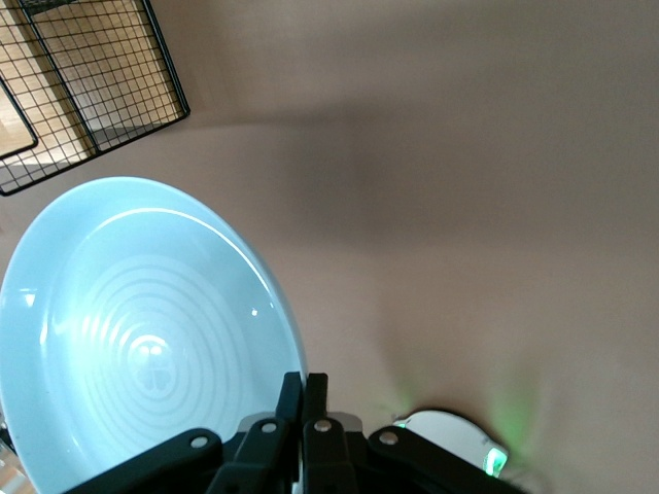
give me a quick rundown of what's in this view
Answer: a shiny round dish fills much of the left side, with the black gripper fingers at the bottom right by its edge. a wire mesh rack or basket is in the top left corner, and a white rounded device with a glowing light sits near the bottom. the rest is a plain, softly shadowed beige-grey surface.
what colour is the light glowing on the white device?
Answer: the light is green.
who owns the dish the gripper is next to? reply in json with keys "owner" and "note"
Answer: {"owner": null, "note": "can't tell from the photo who owns it"}
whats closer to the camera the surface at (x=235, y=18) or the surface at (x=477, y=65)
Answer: the surface at (x=477, y=65)
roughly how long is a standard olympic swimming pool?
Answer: 50 metres
